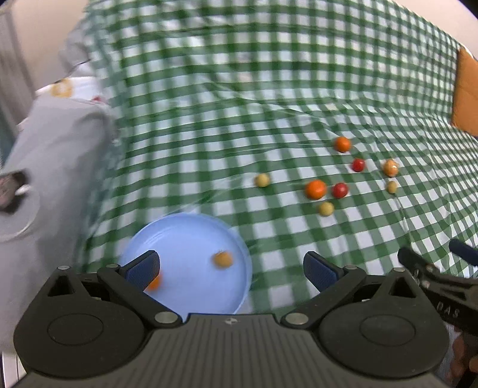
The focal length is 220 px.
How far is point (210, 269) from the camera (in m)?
0.316
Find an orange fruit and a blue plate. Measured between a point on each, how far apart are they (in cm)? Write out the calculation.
Orange fruit: at (316, 189), depth ≈ 38.7 cm
Blue plate: at (185, 240), depth ≈ 34.2 cm
Difference across the image ≈ 24.2 cm
Depth difference = 38.7 − 34.2 = 4.5 cm
Total distance = √(difference across the image² + depth difference²) = √(24.2² + 4.5²) = 24.6 cm
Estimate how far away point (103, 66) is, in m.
0.401
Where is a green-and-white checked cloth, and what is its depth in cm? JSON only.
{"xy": [220, 92], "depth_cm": 54.2}
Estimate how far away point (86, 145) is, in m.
0.369
